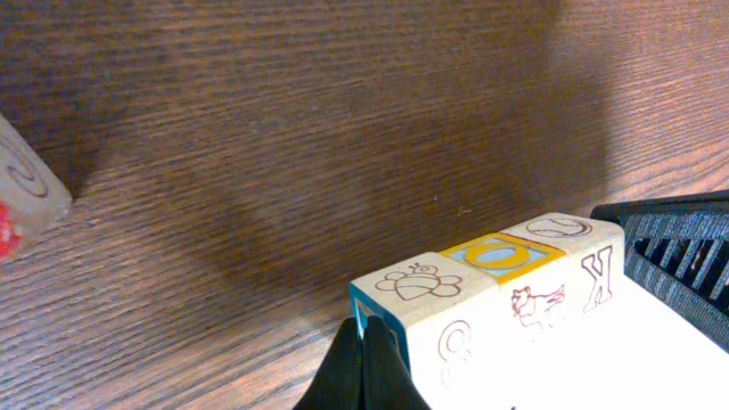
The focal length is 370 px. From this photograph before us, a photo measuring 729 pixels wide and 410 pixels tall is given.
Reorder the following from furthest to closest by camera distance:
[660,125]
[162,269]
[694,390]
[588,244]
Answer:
[694,390], [660,125], [588,244], [162,269]

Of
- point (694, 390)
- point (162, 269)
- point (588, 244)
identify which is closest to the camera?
point (162, 269)

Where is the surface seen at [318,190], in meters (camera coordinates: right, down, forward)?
(-0.013, -0.004, 0.102)

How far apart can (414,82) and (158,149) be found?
0.072 metres

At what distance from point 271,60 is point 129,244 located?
5.4 cm

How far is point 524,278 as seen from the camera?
0.102 metres

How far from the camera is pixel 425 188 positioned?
11.9 cm

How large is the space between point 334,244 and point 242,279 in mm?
27

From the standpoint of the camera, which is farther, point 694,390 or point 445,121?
point 694,390

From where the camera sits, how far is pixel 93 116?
0.076m

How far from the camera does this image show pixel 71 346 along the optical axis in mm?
81

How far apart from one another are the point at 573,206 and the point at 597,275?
0.046 meters

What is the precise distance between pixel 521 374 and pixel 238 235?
92 millimetres

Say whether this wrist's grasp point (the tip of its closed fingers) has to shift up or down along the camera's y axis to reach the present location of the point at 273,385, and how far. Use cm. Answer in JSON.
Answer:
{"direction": "down", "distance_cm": 1.8}

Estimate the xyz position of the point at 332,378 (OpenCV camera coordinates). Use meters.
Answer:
(-0.006, 0.030, 0.064)

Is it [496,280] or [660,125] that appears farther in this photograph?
[660,125]

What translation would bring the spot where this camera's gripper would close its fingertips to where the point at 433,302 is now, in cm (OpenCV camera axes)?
(1.8, -1.0, -0.3)

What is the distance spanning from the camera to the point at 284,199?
9.8 cm

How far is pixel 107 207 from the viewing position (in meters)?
0.080

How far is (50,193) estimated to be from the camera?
0.066 m

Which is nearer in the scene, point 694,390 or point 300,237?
point 300,237

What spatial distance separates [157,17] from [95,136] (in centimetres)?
2.9

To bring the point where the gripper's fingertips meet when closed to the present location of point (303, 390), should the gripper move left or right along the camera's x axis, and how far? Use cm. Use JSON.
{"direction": "left", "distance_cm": 1.8}

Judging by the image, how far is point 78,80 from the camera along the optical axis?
7.4 cm

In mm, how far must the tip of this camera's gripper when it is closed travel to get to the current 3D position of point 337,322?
18

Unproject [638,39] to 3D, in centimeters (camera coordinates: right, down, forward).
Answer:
(12.1, -7.4, 16.2)

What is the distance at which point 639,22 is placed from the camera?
16.0cm
